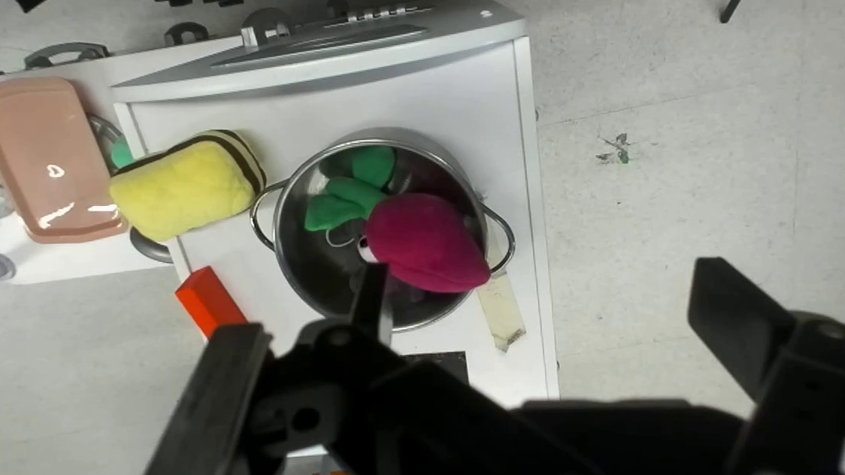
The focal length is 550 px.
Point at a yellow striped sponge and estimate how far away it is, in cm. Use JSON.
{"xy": [190, 189], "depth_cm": 30.8}
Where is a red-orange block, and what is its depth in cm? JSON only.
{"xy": [211, 301], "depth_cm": 37.2}
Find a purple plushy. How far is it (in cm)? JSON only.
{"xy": [430, 241], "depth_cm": 29.2}
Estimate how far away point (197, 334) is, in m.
1.412
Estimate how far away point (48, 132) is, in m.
0.718
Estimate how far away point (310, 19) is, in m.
1.060
